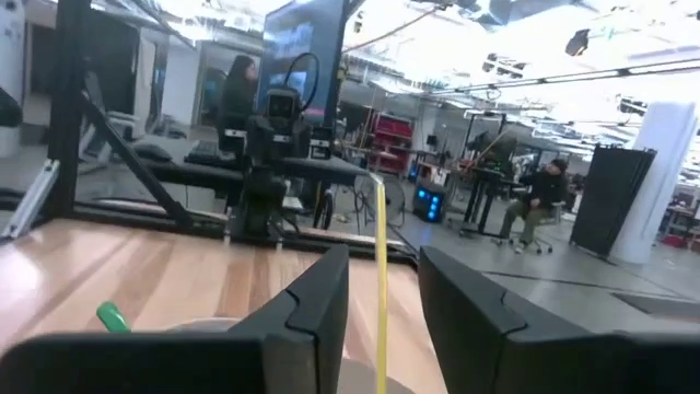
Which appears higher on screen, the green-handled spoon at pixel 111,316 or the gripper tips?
the gripper tips
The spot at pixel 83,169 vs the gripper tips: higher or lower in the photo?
higher
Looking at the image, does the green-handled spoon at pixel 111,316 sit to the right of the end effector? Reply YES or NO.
NO
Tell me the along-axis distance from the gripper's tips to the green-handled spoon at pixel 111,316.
approx. 135 millimetres
